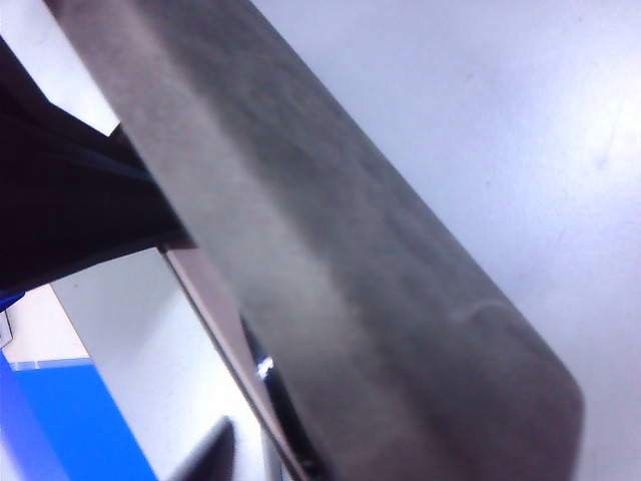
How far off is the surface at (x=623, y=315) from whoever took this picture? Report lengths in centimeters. 11.3 cm
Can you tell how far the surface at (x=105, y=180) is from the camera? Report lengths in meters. 0.131 m
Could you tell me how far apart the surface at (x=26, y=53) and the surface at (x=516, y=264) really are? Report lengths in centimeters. 25.5 cm
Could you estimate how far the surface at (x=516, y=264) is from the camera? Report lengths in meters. 0.125 m
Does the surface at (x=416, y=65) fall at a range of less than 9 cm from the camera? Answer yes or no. no
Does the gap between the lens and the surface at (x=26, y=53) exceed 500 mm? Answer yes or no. no
